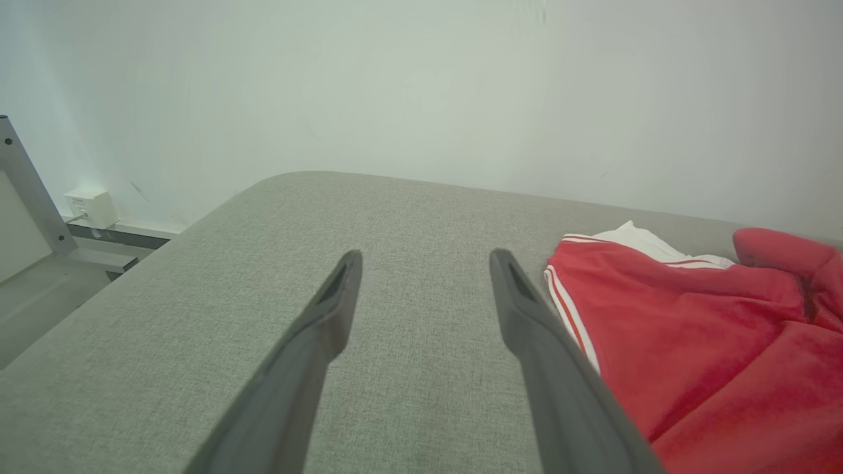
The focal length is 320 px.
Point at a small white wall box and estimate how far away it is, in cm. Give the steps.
Position in the image: (92, 207)
Edge pixels: (83, 188), (104, 229)
Apparent size = √((104 - 83)² + (229 - 188)²) = 46 px
Actual size ≈ 10.8 cm
Depth = focal length · actual size / apparent size = 320 · 10.8 / 46 = 75.1 cm
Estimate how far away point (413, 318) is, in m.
0.245
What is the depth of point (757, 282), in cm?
26.1
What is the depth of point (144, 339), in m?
0.222
